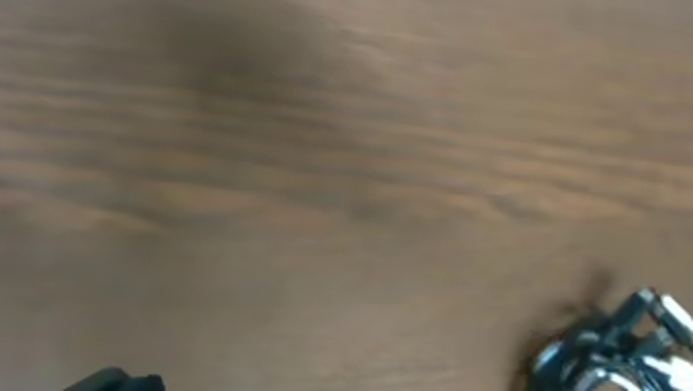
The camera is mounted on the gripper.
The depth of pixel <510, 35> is 39.3 centimetres.
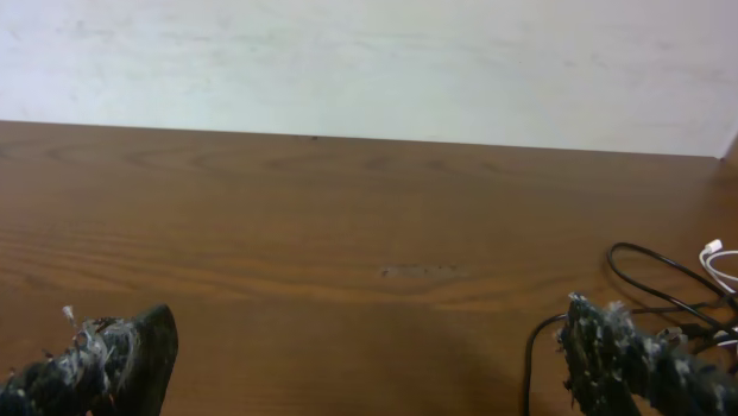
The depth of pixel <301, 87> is 56.8 centimetres.
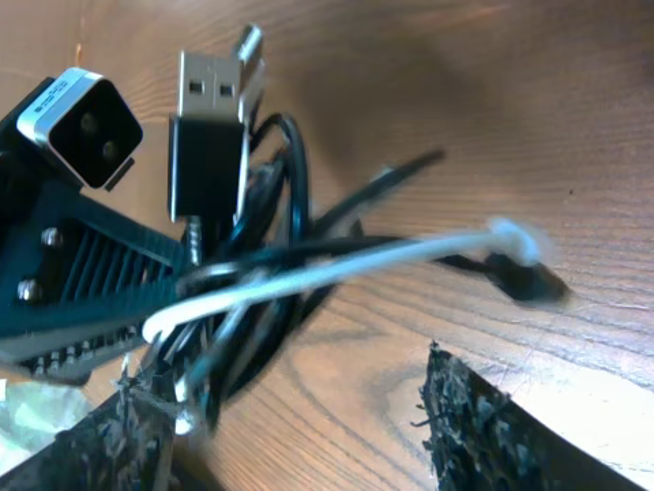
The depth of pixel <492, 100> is 23.2 centimetres.
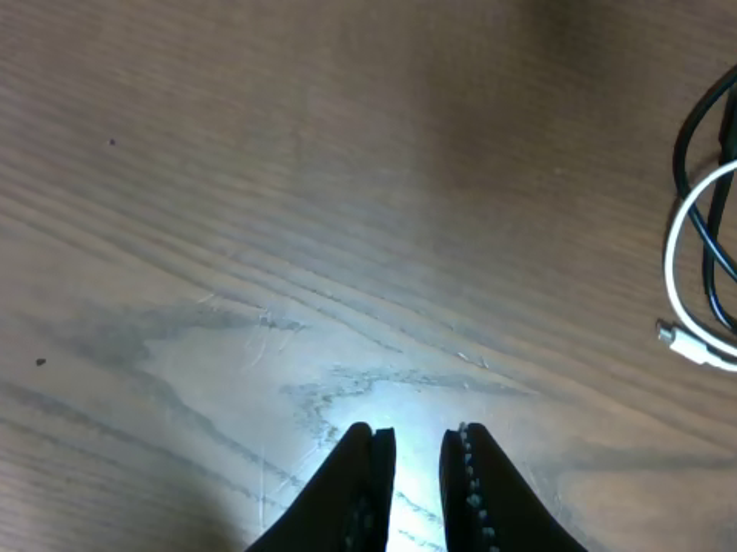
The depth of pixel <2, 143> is 22.9 centimetres.
